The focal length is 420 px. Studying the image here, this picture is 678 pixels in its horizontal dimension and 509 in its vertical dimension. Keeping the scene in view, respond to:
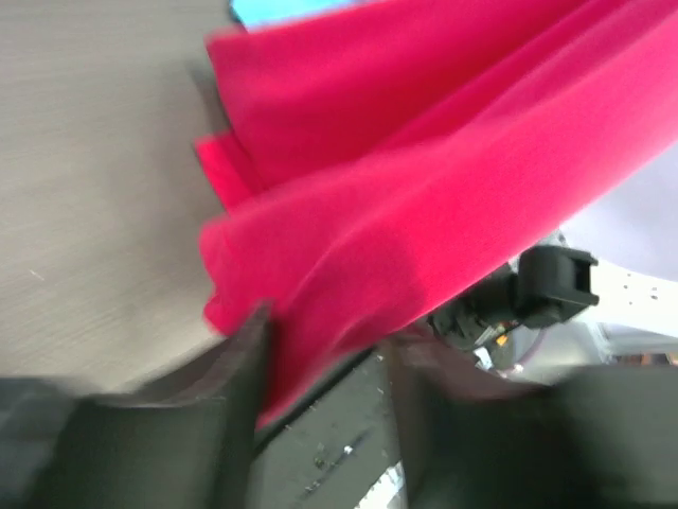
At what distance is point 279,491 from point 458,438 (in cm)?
35.3

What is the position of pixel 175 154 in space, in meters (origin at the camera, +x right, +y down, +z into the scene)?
(-0.149, -0.092, 0.373)

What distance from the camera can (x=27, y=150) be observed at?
306 mm

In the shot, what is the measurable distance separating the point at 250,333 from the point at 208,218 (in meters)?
0.287

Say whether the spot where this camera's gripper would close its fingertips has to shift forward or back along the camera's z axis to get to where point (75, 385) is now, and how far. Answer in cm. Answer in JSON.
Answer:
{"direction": "forward", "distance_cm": 14.1}

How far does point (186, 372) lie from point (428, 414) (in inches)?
1.91

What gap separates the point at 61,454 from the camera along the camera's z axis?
0.114 feet

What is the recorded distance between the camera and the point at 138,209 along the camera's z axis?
34.3cm

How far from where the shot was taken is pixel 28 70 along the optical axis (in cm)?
31.9

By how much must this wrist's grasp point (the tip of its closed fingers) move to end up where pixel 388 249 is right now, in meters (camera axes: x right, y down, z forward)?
(0.017, -0.020, -0.031)

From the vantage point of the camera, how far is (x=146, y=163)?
35.6 cm

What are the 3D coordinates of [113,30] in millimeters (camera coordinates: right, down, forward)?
(-202, -202, 366)

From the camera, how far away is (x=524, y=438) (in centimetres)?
4.5

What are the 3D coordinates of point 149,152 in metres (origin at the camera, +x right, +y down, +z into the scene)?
(-0.165, -0.091, 0.360)

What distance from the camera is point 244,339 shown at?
106 mm

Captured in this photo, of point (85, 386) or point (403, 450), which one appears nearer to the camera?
point (403, 450)

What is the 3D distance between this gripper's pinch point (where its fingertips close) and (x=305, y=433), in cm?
27.7

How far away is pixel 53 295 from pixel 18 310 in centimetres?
2.2

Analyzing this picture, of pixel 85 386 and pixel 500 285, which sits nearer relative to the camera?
pixel 85 386

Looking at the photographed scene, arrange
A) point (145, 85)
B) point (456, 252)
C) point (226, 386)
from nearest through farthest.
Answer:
1. point (226, 386)
2. point (456, 252)
3. point (145, 85)

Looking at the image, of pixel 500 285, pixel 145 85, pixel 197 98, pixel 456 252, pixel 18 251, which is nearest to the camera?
pixel 456 252

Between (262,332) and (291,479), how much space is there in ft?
1.003

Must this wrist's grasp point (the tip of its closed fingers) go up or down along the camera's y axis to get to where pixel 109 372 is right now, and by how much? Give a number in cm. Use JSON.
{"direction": "down", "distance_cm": 6.7}

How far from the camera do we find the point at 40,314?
28.9cm

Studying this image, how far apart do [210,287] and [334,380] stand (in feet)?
0.512

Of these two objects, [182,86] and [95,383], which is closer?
[95,383]

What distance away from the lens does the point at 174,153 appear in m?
0.373
